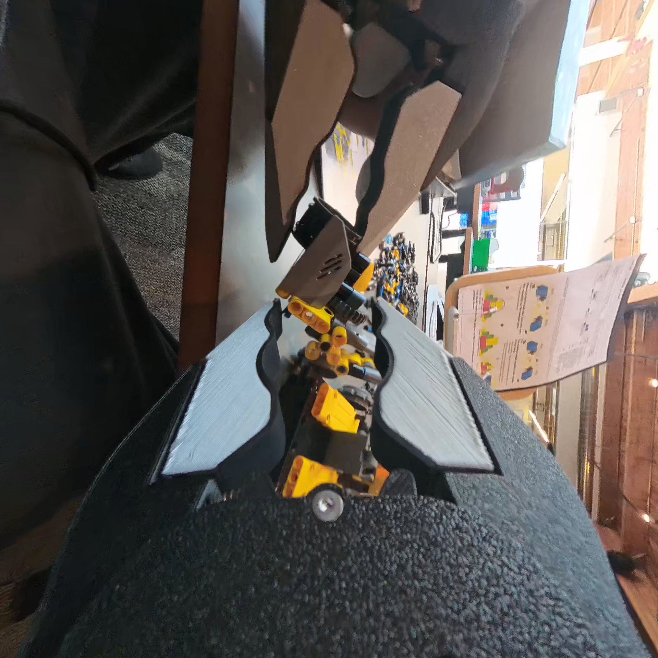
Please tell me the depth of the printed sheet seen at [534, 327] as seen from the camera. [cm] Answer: 61.1
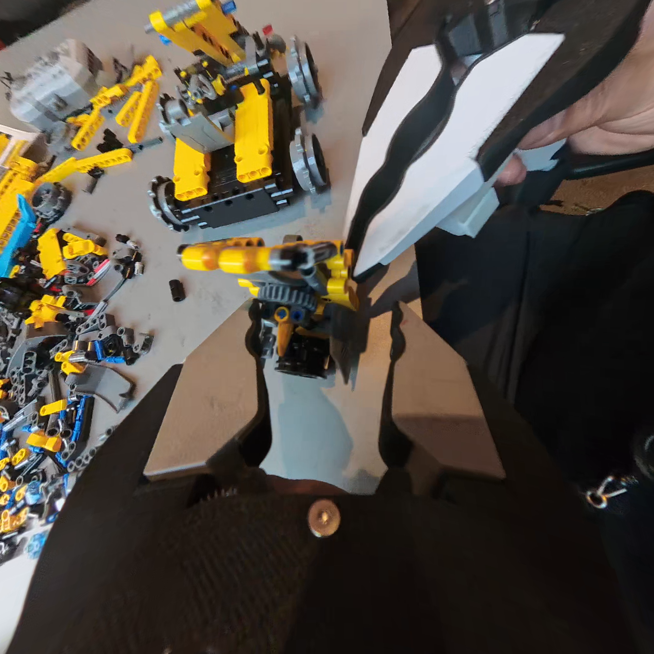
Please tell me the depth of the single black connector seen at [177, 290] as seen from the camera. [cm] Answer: 21.0
